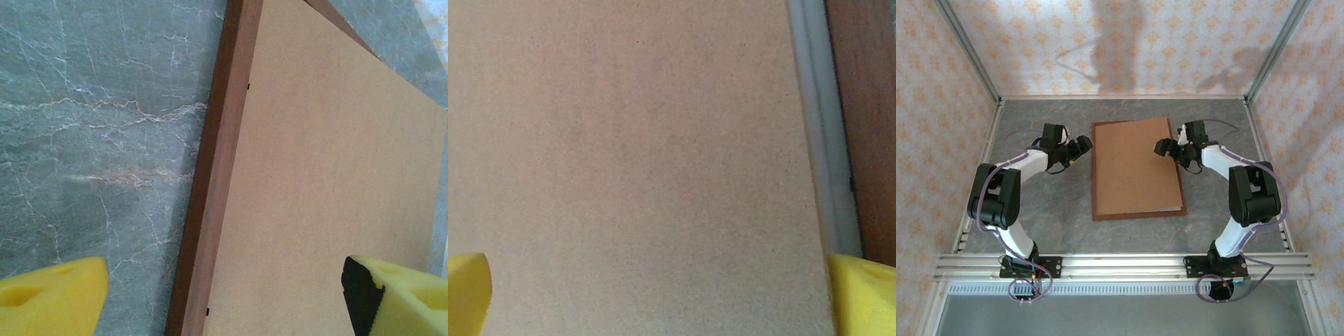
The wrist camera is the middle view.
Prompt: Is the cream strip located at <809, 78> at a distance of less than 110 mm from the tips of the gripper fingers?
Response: Yes.

